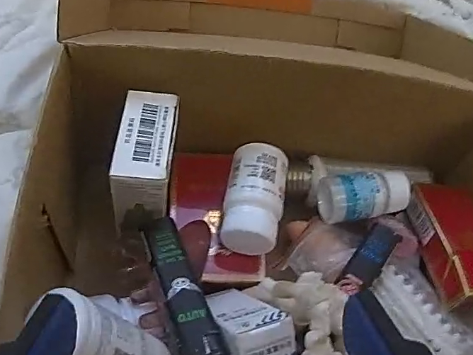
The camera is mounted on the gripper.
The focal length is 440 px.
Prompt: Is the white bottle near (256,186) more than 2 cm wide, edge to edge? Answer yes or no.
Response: Yes.

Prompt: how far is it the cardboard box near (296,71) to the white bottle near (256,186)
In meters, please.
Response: 0.064 m.

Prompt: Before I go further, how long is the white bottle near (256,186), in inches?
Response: 2.4 in.

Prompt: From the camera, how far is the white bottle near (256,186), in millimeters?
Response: 224 mm.

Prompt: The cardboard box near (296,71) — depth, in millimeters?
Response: 223 mm.

